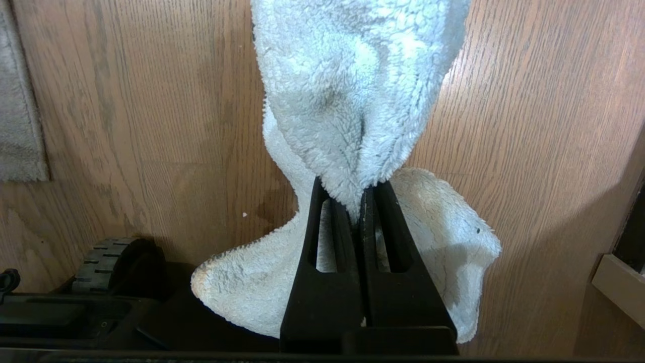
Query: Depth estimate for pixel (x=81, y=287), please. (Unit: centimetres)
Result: Roughly 42.7 centimetres from the viewpoint.
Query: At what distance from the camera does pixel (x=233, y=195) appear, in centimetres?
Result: Maybe 51.5 centimetres.
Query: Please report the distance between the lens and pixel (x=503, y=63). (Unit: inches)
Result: Somewhere near 17.0 inches.
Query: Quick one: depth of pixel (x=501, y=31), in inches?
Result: Maybe 16.5 inches.
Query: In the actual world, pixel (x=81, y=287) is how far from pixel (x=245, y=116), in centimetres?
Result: 31.8 centimetres
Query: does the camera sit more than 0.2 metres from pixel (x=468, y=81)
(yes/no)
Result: Yes.
